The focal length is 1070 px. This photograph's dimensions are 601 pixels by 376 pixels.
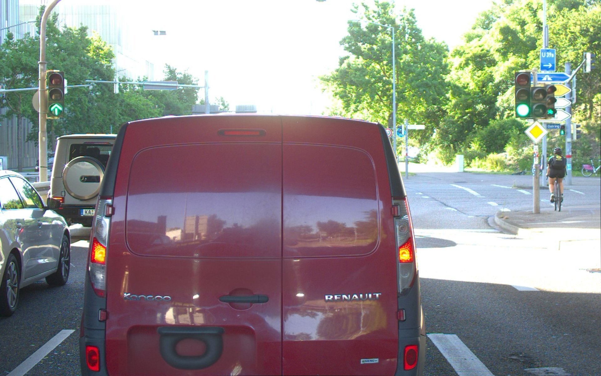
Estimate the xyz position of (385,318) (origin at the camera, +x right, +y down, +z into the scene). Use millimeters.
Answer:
(419, 641, 5167)

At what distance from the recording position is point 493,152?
7685 centimetres

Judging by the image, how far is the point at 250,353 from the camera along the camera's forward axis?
5011 mm

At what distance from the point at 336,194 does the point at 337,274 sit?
375mm

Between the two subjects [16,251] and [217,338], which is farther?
[16,251]

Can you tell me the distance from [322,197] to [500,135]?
2950 inches

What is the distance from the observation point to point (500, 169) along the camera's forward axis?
2787 inches

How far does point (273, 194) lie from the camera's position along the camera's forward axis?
5112 mm

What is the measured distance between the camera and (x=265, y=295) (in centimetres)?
509

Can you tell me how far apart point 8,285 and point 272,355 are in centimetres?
557

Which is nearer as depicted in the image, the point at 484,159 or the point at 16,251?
the point at 16,251

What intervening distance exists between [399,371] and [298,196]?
0.97m

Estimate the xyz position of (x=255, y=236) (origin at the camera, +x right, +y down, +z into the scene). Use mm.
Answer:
(-203, 242, 5063)

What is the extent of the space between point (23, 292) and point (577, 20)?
65882 mm

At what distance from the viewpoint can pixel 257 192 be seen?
511 centimetres

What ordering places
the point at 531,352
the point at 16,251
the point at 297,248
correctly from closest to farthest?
the point at 297,248 → the point at 531,352 → the point at 16,251

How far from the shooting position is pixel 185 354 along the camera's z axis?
201 inches

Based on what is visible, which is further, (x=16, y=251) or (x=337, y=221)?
(x=16, y=251)

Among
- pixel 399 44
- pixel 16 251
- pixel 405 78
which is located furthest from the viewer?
pixel 405 78

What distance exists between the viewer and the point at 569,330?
9.89 metres

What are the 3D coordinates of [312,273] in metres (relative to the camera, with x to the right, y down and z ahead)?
(0.07, 0.42, 5.09)

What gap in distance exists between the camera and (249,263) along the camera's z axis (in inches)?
199

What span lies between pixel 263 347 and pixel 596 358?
4334 mm
